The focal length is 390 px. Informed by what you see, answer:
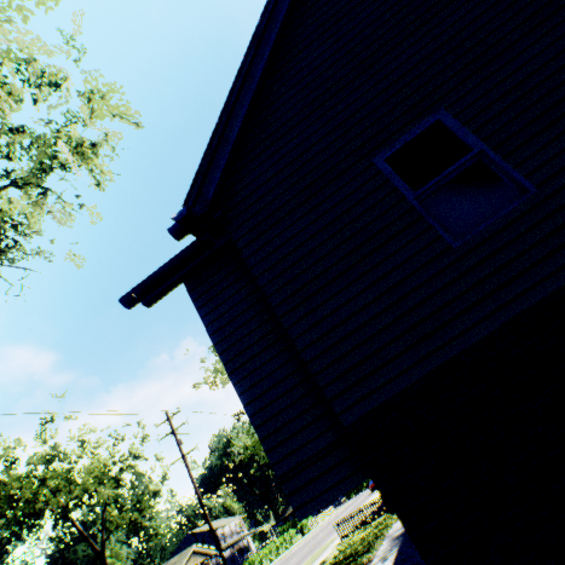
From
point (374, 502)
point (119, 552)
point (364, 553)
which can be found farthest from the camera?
point (119, 552)

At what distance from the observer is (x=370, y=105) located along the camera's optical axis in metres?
5.28

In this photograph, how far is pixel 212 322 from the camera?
5.73 meters

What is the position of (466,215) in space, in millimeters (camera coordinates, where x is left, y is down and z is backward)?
(-6865, -2443, -14402)

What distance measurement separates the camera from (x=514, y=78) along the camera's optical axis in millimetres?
4636

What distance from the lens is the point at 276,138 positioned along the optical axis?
5709mm

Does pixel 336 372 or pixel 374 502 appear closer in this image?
pixel 336 372

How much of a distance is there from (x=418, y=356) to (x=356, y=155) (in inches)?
106

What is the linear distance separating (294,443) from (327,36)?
19.1 ft

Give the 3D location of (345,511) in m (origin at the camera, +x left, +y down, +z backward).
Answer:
(-9.52, 34.49, -56.25)

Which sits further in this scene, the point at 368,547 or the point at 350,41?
the point at 368,547

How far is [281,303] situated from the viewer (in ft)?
15.8

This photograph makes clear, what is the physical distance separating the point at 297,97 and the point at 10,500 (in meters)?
41.8

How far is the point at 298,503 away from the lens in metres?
4.45

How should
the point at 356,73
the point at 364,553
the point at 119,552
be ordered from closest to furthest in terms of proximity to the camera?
the point at 356,73
the point at 364,553
the point at 119,552

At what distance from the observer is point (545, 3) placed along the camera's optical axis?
4815 mm

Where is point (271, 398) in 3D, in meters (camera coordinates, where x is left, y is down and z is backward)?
(0.14, 1.53, -5.00)

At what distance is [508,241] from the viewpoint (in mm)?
4045

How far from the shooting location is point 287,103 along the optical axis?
19.2 ft

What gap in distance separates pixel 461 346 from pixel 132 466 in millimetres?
45563

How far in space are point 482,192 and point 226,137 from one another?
12243 millimetres

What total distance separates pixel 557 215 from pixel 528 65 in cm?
197

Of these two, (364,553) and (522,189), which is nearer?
(522,189)
